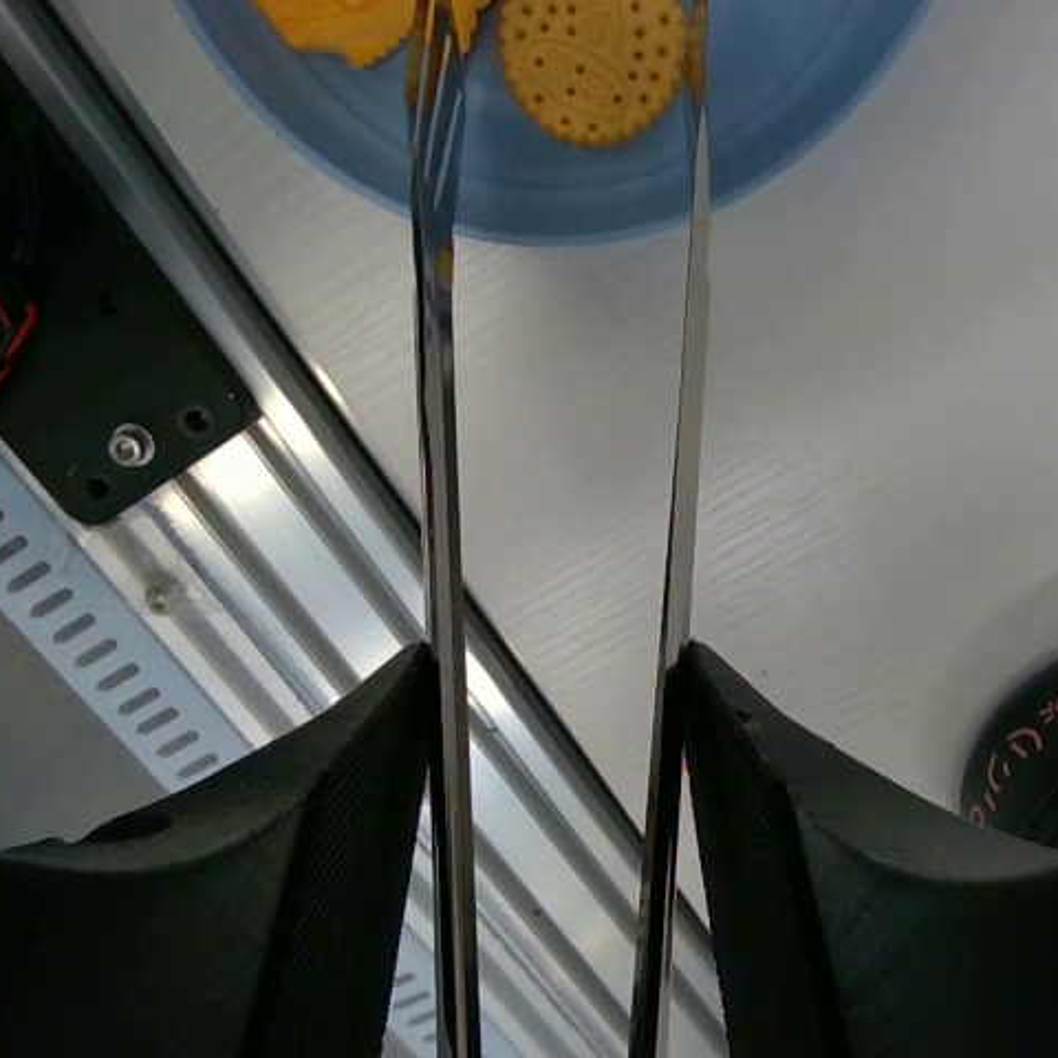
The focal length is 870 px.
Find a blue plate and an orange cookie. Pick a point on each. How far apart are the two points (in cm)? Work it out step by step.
Blue plate: at (792, 65), depth ≈ 21.9 cm
Orange cookie: at (591, 67), depth ≈ 21.5 cm
Offset in the image plane ≈ 5.2 cm
Depth offset = 21.9 - 21.5 = 0.4 cm
Distance = √(offset in the image plane² + depth offset²) = √(5.2² + 0.4²) = 5.2 cm
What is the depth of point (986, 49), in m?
0.224
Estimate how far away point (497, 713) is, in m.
0.302
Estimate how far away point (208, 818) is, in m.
0.074
